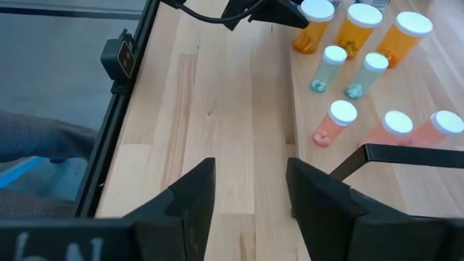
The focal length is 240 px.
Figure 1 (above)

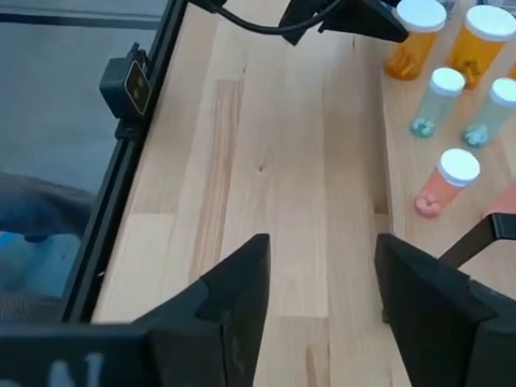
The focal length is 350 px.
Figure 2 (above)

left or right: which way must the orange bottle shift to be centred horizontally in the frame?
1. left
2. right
1.
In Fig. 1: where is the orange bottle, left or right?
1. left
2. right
2.
